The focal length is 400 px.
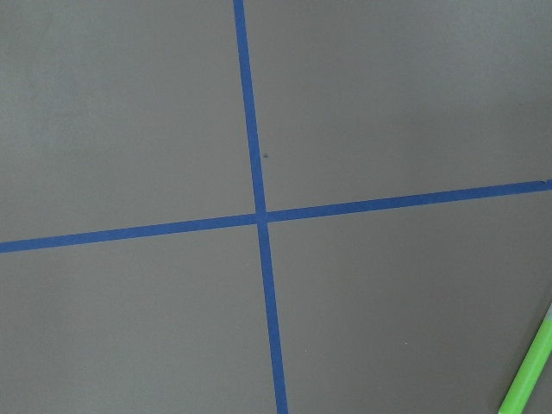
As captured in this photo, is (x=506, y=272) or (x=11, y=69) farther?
(x=11, y=69)

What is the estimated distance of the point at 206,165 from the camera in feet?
1.289

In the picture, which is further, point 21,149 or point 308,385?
point 21,149

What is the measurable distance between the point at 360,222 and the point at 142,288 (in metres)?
0.219

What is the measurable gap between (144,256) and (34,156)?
15.2 cm

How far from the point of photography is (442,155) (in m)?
0.385

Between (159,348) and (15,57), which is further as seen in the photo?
(15,57)

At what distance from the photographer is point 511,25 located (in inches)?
15.44

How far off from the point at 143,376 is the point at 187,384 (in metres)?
0.043

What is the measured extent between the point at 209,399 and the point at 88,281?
16.2cm

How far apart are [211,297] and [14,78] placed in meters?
0.302

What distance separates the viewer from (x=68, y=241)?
392 mm

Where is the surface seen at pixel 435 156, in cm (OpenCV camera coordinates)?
(15.3, -5.0, 38.5)

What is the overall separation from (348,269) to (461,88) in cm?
20.7

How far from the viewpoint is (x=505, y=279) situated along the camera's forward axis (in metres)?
0.373

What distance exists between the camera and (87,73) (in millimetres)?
405

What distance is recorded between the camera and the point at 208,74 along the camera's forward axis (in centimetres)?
40.0

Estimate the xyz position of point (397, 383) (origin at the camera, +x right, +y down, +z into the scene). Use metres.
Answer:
(0.112, 0.162, 0.370)

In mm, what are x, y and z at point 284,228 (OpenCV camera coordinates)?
(8, 20, 385)

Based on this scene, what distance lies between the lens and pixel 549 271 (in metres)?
0.372

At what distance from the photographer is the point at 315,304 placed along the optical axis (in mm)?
378
